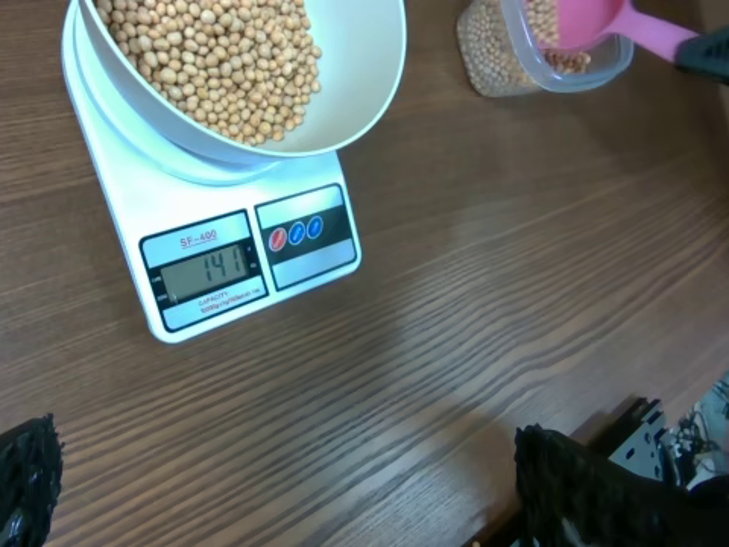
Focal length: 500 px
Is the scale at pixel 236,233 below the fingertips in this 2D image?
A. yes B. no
B. no
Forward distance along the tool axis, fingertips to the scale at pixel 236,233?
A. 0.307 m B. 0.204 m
B. 0.204 m
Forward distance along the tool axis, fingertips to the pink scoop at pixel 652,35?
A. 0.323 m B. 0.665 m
A. 0.323 m
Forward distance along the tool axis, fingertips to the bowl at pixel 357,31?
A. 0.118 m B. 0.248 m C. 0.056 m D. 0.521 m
B. 0.248 m
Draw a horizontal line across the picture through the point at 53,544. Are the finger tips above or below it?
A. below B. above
B. above
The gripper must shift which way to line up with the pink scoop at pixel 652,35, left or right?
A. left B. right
B. right
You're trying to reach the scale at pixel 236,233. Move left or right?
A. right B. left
B. left
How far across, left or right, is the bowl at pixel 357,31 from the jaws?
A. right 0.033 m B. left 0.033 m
A. right 0.033 m
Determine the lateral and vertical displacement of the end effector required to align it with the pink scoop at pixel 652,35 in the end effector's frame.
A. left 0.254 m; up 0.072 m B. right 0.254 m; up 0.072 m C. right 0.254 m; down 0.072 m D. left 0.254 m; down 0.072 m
B. right 0.254 m; up 0.072 m
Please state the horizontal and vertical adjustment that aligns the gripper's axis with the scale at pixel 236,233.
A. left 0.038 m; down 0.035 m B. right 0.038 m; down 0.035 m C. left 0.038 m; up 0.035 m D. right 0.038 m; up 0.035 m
A. left 0.038 m; down 0.035 m
